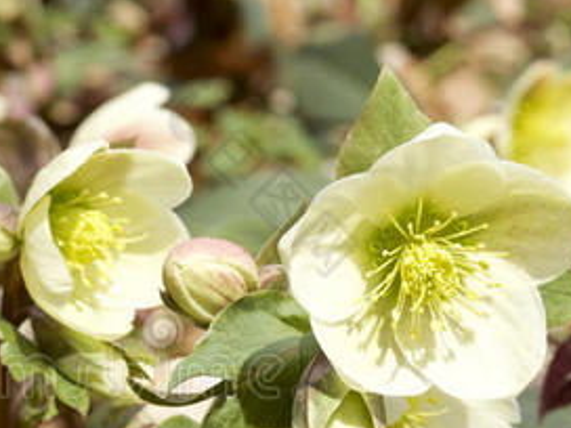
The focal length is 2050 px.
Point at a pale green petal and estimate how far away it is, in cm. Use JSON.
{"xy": [339, 244], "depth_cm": 44.4}
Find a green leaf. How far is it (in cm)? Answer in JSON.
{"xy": [242, 336], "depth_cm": 44.3}
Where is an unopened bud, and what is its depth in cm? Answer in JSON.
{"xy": [334, 426], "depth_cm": 42.8}
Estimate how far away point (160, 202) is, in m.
0.497
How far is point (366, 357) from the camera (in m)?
0.437
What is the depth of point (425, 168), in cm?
43.5
